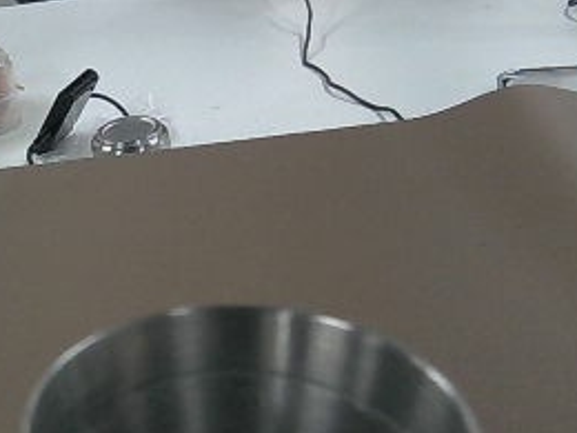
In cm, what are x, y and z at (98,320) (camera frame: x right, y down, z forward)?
(-8.0, 4.4, 43.2)

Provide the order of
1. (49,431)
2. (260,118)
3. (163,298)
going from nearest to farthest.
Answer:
(49,431) < (163,298) < (260,118)

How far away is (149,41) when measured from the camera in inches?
41.26

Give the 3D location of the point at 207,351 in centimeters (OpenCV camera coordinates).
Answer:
(-1.5, 2.4, 18.6)

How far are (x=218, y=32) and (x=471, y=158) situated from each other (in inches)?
22.36

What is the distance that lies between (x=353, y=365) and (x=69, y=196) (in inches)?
14.73

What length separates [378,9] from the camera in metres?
1.05

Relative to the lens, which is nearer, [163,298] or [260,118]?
[163,298]

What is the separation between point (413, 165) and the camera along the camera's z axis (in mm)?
528

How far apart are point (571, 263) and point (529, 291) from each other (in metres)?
0.03

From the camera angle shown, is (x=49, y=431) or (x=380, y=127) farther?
(x=380, y=127)

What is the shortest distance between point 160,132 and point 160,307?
0.30m

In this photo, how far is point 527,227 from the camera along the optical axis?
1.530ft

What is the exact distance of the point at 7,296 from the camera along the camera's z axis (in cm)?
45.3

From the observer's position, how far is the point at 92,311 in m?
0.44

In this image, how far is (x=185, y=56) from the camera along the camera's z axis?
99.8 centimetres

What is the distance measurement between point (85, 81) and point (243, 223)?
0.35 metres

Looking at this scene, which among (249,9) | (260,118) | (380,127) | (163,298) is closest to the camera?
(163,298)

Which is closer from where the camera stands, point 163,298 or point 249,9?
point 163,298

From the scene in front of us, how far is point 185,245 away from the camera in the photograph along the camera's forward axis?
0.48 m

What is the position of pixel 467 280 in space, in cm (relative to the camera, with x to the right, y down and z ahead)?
(7.2, 2.6, 43.5)

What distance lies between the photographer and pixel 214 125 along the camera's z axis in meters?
0.85

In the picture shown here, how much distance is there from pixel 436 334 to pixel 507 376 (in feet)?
0.11
